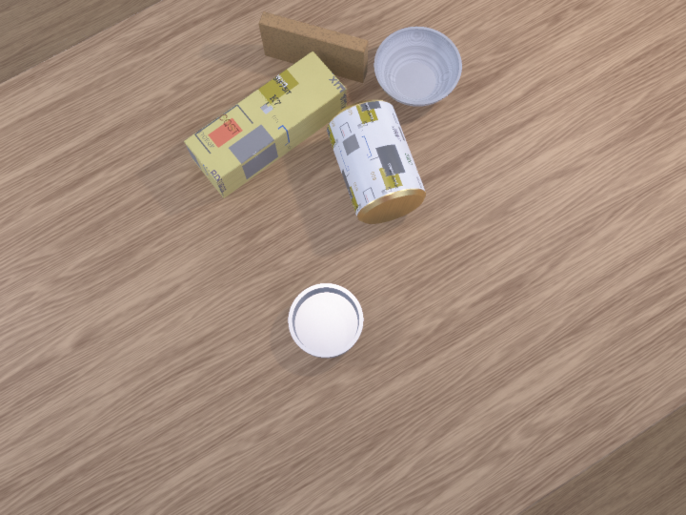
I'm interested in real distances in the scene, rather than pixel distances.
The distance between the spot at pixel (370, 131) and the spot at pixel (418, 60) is 15.0 cm.
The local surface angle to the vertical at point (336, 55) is 0 deg.
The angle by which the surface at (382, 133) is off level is 18 deg.
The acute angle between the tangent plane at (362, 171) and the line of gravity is 56 deg.
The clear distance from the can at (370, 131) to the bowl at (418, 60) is 1.3 cm.
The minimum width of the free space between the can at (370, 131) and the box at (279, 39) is 5.5 cm.
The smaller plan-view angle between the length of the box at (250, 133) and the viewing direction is 54 deg.
